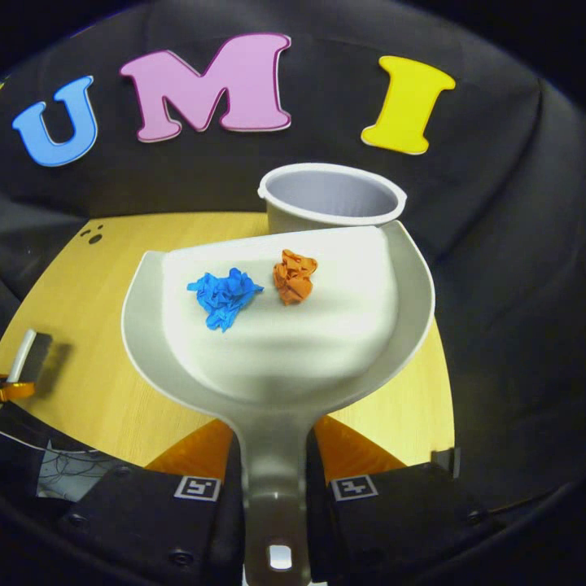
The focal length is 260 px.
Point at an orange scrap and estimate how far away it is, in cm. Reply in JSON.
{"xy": [291, 273], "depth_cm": 17.4}
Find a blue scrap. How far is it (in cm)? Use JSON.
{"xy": [226, 294], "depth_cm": 17.5}
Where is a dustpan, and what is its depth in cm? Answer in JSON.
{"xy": [302, 356], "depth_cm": 15.5}
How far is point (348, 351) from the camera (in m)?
0.149
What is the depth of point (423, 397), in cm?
32.3
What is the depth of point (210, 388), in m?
0.148
